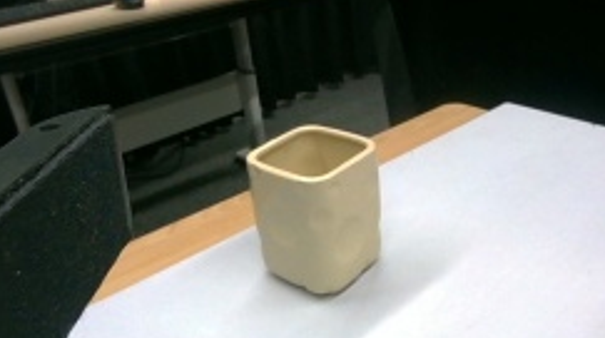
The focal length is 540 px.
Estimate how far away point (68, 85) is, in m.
1.94
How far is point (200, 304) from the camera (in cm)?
43.2
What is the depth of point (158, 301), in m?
0.44
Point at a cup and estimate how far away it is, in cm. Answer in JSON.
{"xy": [314, 210], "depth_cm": 38.2}
